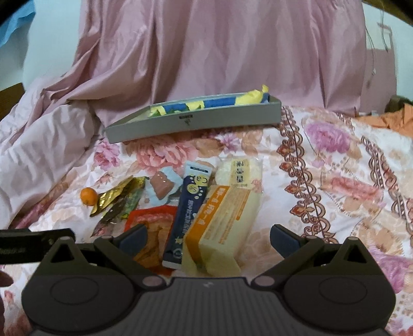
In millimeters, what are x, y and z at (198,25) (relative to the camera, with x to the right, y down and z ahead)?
(-37, -544, 513)

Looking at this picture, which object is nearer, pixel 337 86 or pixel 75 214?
pixel 75 214

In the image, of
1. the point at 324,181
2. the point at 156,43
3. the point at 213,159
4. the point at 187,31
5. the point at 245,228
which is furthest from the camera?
the point at 187,31

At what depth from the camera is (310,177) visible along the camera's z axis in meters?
0.282

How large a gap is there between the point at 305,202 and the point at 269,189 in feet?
0.204

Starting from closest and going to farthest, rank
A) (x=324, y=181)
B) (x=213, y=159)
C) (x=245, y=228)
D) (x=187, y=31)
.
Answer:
(x=245, y=228) < (x=324, y=181) < (x=213, y=159) < (x=187, y=31)

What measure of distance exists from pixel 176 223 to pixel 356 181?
28.0 centimetres

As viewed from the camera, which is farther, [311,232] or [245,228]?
[311,232]

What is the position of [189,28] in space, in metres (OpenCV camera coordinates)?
(-0.070, -0.538, 0.524)

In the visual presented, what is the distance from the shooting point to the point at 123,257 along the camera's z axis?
0.068 m

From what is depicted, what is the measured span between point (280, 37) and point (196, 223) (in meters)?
0.625

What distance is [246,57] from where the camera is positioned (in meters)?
0.514

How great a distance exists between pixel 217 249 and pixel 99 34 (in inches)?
28.57

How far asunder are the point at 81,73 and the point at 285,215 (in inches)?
28.98

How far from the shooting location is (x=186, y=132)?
0.363 meters

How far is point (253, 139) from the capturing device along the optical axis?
1.096 ft

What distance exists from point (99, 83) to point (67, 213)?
0.360 m

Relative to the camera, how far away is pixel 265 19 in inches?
16.56

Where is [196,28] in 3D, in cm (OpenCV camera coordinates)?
(-4.4, -53.4, 52.1)

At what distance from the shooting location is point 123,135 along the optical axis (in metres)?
0.347

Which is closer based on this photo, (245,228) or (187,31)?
(245,228)

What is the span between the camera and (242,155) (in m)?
0.352

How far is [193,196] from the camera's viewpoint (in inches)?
10.28
